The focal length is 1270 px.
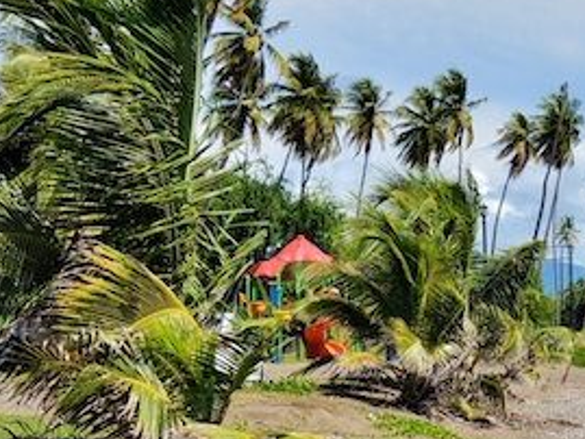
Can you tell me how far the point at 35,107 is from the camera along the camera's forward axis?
35.0 ft

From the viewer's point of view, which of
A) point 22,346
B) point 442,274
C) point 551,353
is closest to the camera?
point 22,346

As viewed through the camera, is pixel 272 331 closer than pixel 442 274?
Yes

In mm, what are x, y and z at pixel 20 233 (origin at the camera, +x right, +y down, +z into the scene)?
(-2213, 129, 10677)

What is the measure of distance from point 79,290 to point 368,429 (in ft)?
35.3

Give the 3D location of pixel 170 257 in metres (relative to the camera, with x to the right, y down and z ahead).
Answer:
(-1.05, 0.34, 11.23)

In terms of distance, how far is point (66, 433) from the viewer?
37.7 feet

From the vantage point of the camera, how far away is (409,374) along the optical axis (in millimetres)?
22839

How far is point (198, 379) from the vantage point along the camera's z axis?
1053cm

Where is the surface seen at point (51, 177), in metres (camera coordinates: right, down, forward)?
(-2.02, -0.34, 11.02)

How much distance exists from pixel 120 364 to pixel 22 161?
9.23 feet

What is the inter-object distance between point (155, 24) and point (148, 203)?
1.69 metres

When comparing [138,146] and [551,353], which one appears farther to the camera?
[551,353]

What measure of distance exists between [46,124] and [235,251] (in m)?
1.99

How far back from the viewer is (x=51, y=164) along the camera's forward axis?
1105 centimetres

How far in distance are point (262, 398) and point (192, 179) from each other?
1089cm

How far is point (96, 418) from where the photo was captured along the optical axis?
10.0 m

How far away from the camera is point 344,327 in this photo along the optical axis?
23718 mm

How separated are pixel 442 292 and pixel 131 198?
12954mm

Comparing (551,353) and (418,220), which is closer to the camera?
(418,220)

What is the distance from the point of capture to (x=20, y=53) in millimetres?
11183

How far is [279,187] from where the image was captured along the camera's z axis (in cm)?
5788

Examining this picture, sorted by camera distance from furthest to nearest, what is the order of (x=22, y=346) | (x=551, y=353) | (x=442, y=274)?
(x=551, y=353), (x=442, y=274), (x=22, y=346)
